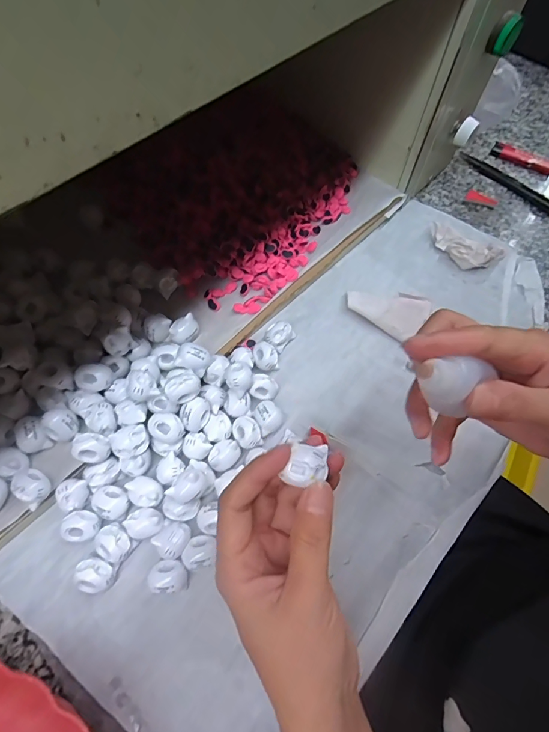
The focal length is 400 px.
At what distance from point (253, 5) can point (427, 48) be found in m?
0.254

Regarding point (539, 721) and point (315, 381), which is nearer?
point (539, 721)

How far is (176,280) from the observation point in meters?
0.357

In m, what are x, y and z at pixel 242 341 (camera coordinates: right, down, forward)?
(-0.028, -0.021, 0.350)

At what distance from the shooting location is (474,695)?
22.4cm

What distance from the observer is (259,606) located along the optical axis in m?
0.178

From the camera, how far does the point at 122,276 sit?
0.355m

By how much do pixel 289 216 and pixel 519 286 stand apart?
0.250 m

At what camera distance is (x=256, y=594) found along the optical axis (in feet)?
0.592

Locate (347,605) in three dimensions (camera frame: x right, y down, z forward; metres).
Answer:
(0.049, 0.160, 0.266)

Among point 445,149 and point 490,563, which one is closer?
point 490,563

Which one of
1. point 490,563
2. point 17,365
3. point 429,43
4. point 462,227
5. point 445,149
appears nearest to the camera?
point 17,365

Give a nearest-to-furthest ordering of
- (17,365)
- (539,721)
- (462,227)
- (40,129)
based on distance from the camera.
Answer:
(40,129) → (539,721) → (17,365) → (462,227)

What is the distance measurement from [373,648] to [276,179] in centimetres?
40.6

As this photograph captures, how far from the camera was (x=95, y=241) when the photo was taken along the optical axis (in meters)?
0.397

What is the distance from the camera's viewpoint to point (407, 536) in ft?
0.953

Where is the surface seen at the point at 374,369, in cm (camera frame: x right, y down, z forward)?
(8.9, 0.3, 35.2)

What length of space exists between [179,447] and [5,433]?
0.122m

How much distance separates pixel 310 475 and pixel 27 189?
16.0 cm

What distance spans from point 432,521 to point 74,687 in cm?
26.0

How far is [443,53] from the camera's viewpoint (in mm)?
329

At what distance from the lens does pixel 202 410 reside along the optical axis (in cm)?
29.6

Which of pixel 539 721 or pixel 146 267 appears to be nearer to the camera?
pixel 539 721
